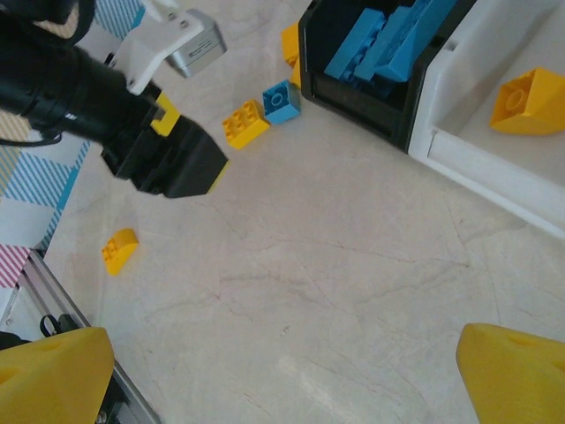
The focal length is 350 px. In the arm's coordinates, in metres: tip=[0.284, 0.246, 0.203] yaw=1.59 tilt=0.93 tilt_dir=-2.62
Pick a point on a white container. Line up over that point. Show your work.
White container: at (505, 39)
Going straight down, the gripper lands at: (428, 332)
Offset right in the picture ~ 0.079 m
Offset up in the picture ~ 0.181 m
Picture right, in the arm's axes = (cos(yaw), sin(yaw)) = (cos(1.59), sin(1.59)) = (-0.019, 1.000)
Picture up, in the arm's axes = (-sin(yaw), cos(yaw)) = (-1.000, -0.019)
Move = offset right * picture right + offset up * picture up = 0.079 * (-0.019, 1.000) + 0.181 * (-1.000, -0.019) = (-0.183, 0.076) m
New position = tip + move = (0.284, 0.246) + (-0.183, 0.076) = (0.101, 0.322) m
Length of the move = sqrt((-0.183)**2 + 0.076**2) = 0.198 m
Lined up to begin with (within 0.02 m)? 0.198 >= 0.02, so no
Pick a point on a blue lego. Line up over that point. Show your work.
Blue lego: at (281, 99)
Going straight down, the gripper lands at: (428, 332)
Offset right in the picture ~ -0.108 m
Offset up in the picture ~ 0.224 m
Picture right, in the arm's axes = (cos(yaw), sin(yaw)) = (cos(1.59), sin(1.59)) = (-0.019, 1.000)
Picture up, in the arm's axes = (-sin(yaw), cos(yaw)) = (-1.000, -0.019)
Move = offset right * picture right + offset up * picture up = -0.108 * (-0.019, 1.000) + 0.224 * (-1.000, -0.019) = (-0.222, -0.112) m
New position = tip + move = (0.284, 0.246) + (-0.222, -0.112) = (0.062, 0.134) m
Length of the move = sqrt((-0.222)**2 + (-0.112)**2) = 0.249 m
Lined up to begin with (within 0.02 m)? 0.249 >= 0.02, so no
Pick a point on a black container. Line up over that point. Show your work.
Black container: at (328, 19)
Going straight down, the gripper lands at: (428, 332)
Offset right in the picture ~ -0.031 m
Offset up in the picture ~ 0.242 m
Picture right, in the arm's axes = (cos(yaw), sin(yaw)) = (cos(1.59), sin(1.59)) = (-0.019, 1.000)
Picture up, in the arm's axes = (-sin(yaw), cos(yaw)) = (-1.000, -0.019)
Move = offset right * picture right + offset up * picture up = -0.031 * (-0.019, 1.000) + 0.242 * (-1.000, -0.019) = (-0.241, -0.036) m
New position = tip + move = (0.284, 0.246) + (-0.241, -0.036) = (0.043, 0.210) m
Length of the move = sqrt((-0.241)**2 + (-0.036)**2) = 0.244 m
Lined up to begin with (within 0.02 m)? 0.244 >= 0.02, so no
